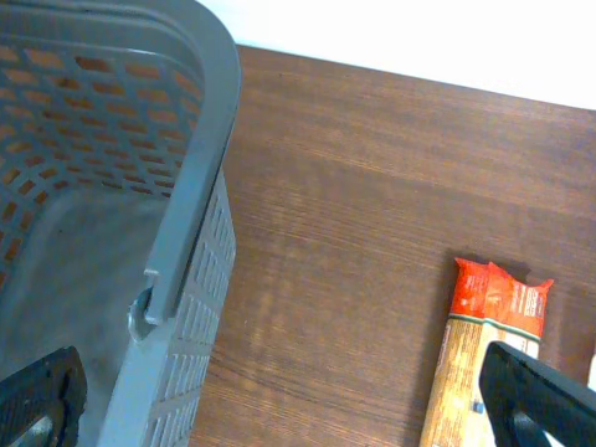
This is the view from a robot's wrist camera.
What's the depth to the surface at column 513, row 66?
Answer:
Somewhere near 49.0 centimetres.
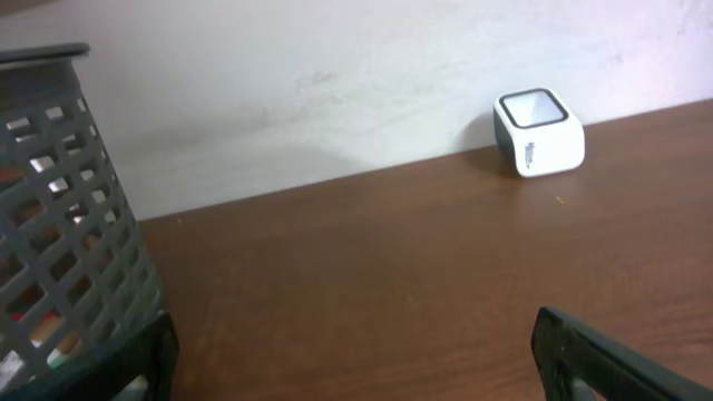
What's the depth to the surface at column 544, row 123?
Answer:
Somewhere near 48.8 centimetres.
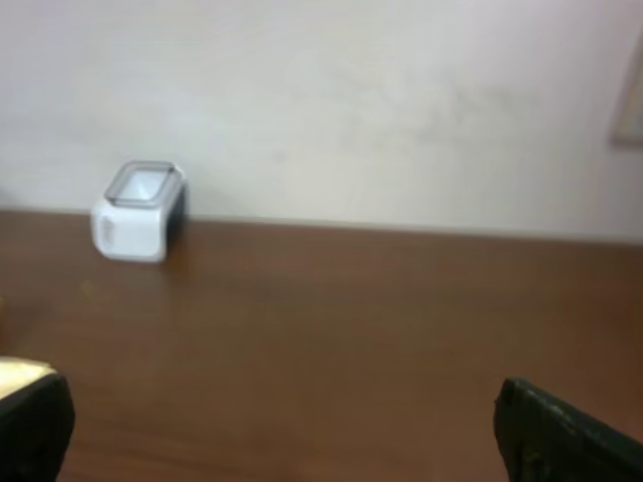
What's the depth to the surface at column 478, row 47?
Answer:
Somewhere near 53.2 centimetres.
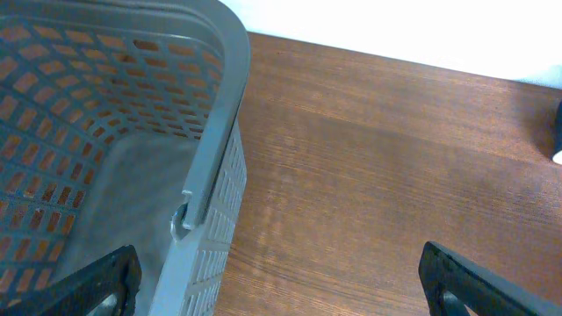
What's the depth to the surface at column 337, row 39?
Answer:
Somewhere near 53.3 centimetres.
